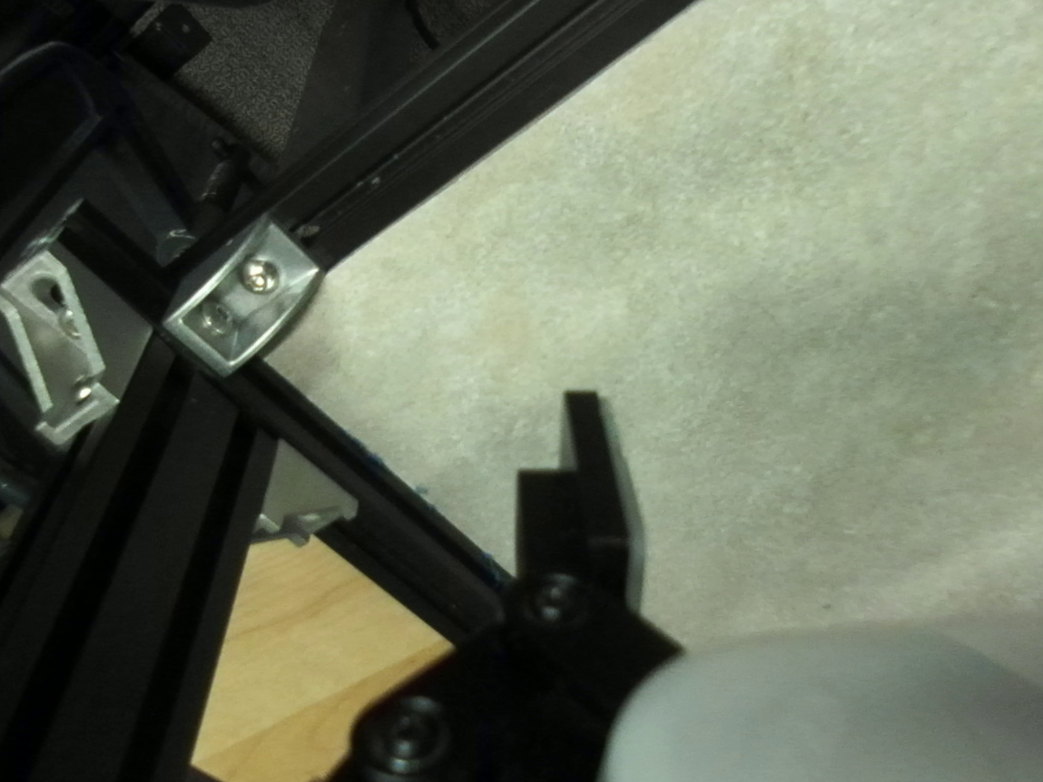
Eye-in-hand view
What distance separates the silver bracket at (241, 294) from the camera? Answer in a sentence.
The camera is separated from the silver bracket at (241, 294) by 226 mm.

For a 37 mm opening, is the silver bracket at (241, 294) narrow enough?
yes

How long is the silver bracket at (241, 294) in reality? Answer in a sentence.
Physically, the silver bracket at (241, 294) is about 35 mm in length.

